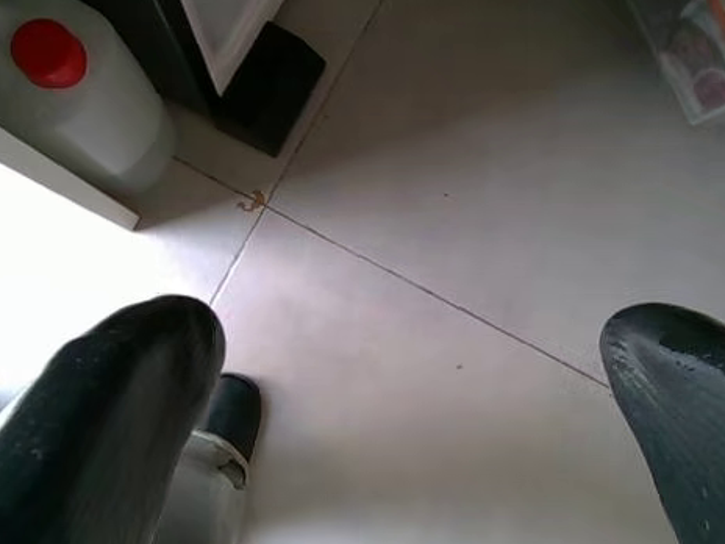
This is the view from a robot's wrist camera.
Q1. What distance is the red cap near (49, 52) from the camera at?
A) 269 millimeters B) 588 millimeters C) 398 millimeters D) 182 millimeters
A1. C) 398 millimeters

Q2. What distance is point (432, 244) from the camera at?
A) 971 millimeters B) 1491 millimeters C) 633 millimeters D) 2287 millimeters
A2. C) 633 millimeters

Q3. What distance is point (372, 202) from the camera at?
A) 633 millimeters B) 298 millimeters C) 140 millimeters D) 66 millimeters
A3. A) 633 millimeters

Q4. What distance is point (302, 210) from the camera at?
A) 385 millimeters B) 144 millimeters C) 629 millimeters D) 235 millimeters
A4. C) 629 millimeters

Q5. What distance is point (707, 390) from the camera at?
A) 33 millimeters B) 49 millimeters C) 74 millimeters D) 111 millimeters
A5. C) 74 millimeters

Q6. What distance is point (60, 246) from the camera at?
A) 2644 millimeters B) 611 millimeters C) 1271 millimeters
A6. B) 611 millimeters

